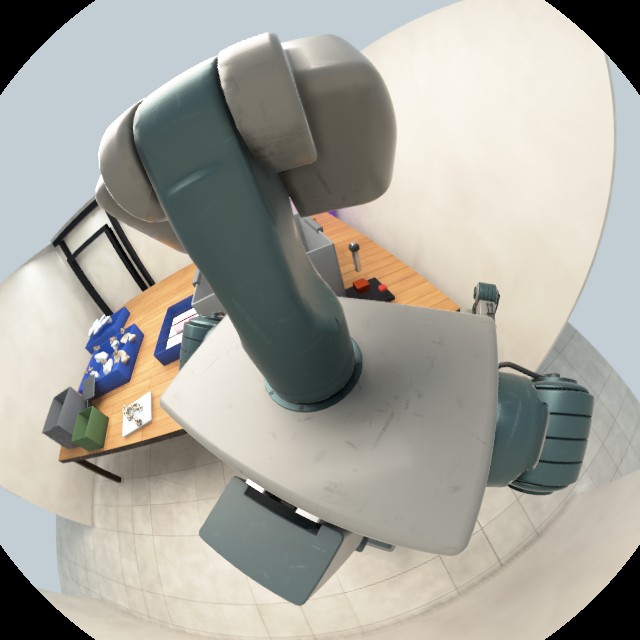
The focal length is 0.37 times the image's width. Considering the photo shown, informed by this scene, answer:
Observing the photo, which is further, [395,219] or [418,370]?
[395,219]

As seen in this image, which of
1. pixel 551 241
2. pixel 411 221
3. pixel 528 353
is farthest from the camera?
pixel 411 221

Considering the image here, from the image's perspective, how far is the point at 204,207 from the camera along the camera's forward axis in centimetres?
6.7

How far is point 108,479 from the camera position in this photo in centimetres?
142.2

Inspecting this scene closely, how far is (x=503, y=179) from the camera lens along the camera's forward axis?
0.682m

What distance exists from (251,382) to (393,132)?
198 mm

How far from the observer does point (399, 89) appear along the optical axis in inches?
33.91

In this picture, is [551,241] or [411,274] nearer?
[551,241]

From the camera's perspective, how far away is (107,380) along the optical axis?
1271mm

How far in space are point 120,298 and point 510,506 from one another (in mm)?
4989

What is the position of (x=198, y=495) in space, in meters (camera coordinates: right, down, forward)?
(-0.960, 1.387, 1.323)

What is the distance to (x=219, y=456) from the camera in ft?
0.475

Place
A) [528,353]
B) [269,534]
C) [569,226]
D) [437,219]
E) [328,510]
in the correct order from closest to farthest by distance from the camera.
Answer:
1. [328,510]
2. [269,534]
3. [569,226]
4. [528,353]
5. [437,219]

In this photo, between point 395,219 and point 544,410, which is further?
point 395,219

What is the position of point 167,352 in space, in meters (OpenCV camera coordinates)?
(-1.011, 0.215, 1.328)

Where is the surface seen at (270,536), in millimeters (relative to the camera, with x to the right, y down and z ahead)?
(-46, 199, 149)

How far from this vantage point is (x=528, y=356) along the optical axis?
3.022 feet

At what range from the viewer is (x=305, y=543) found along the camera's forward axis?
0.460ft

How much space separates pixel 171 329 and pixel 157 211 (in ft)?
6.187

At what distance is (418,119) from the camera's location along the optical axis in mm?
918

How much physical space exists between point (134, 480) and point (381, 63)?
3.941m

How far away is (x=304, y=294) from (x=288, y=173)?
0.061 m

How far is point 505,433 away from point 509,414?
0.016 metres
